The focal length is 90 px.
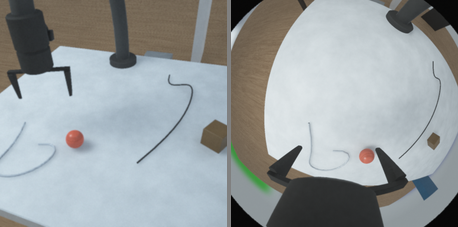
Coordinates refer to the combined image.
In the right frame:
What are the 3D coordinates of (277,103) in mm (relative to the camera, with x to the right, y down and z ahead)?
(-170, -25, 174)

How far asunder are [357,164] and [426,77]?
34.2 centimetres

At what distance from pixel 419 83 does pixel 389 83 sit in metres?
0.109

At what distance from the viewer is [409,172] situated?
0.268 m

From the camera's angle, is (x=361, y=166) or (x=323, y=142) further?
(x=361, y=166)

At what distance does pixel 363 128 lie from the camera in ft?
0.636

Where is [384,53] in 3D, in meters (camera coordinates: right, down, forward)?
(0.093, -0.138, 0.149)

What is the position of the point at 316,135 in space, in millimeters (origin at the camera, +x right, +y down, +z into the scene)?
(-67, 53, 197)

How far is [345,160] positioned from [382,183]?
0.247 metres

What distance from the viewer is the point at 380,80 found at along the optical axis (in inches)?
6.56

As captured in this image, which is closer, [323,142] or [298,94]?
[298,94]

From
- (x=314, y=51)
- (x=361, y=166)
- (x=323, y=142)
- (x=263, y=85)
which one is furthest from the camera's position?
(x=263, y=85)

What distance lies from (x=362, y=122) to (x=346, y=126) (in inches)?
1.42

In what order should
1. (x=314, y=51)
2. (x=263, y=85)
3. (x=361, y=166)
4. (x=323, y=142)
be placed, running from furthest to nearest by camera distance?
(x=263, y=85) > (x=361, y=166) > (x=323, y=142) > (x=314, y=51)

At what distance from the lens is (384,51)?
148 millimetres

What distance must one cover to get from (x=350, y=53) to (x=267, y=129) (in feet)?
1.038

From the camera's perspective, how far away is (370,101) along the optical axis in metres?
0.178

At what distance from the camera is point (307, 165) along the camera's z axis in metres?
0.226

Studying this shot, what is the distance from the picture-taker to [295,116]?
18.3 cm

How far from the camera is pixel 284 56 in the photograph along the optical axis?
143mm

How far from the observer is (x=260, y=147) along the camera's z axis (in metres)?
1.148

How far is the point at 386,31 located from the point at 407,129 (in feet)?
0.912
